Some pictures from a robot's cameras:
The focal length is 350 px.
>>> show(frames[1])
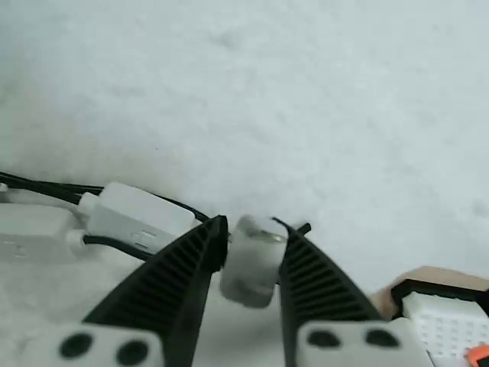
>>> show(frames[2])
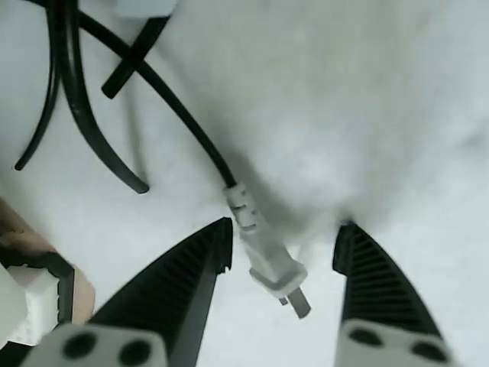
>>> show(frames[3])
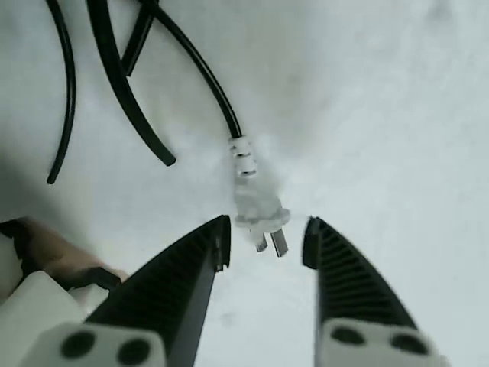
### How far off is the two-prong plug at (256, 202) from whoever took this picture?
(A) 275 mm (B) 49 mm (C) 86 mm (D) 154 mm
D

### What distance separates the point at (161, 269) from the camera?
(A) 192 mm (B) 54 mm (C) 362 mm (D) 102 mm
D

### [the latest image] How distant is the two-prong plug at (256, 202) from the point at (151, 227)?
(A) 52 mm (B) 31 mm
A

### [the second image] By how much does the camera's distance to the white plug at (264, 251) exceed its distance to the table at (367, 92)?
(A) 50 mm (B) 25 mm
B

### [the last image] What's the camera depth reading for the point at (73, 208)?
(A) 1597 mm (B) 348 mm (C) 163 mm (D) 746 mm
C

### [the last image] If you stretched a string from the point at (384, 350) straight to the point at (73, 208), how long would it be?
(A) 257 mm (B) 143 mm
B

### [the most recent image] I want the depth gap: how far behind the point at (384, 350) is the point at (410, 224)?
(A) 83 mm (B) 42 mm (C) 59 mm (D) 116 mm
A

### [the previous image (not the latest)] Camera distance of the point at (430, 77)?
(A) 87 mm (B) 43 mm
A

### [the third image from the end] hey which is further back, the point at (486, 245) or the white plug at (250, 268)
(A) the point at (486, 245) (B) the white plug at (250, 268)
A

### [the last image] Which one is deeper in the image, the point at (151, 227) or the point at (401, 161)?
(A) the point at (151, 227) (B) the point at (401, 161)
A

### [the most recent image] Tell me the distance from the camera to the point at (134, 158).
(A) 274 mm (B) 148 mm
B

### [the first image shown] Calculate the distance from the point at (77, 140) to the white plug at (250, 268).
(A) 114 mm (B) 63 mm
A

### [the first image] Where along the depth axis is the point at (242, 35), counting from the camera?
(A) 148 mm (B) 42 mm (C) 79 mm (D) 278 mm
A

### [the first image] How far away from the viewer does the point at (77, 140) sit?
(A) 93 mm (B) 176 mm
B

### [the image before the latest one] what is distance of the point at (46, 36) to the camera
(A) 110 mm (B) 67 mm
A

